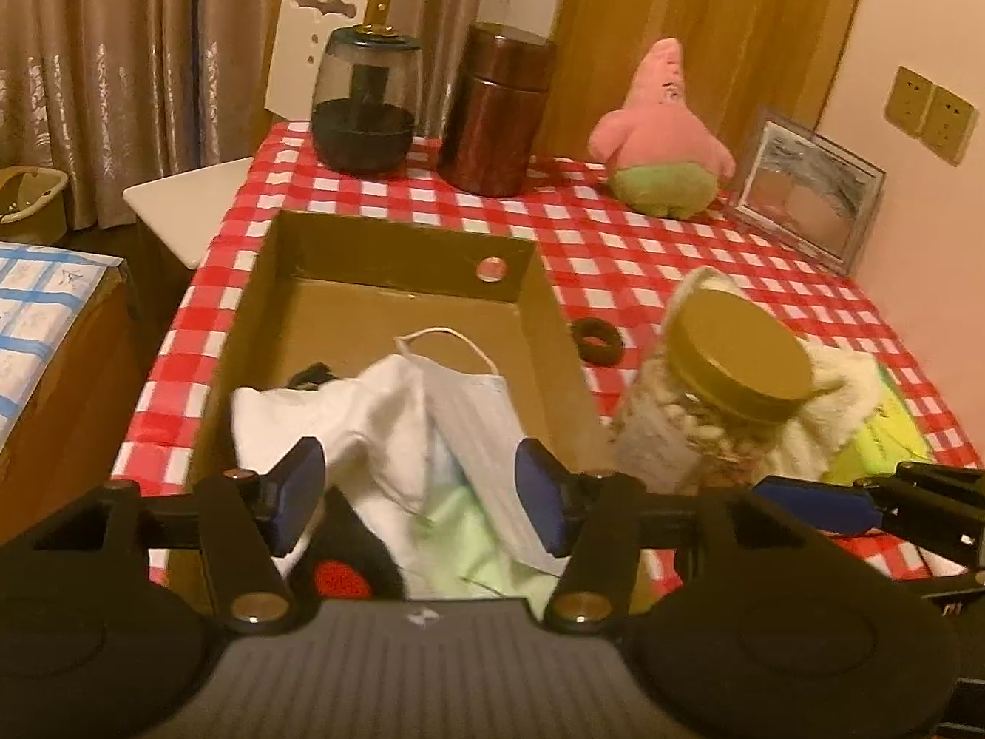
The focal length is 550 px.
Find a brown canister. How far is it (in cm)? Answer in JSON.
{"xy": [508, 65], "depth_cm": 55.4}
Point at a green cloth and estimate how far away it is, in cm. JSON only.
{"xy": [466, 563], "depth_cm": 24.8}
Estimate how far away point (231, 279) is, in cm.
43.9
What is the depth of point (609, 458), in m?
0.276
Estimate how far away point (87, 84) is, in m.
1.430
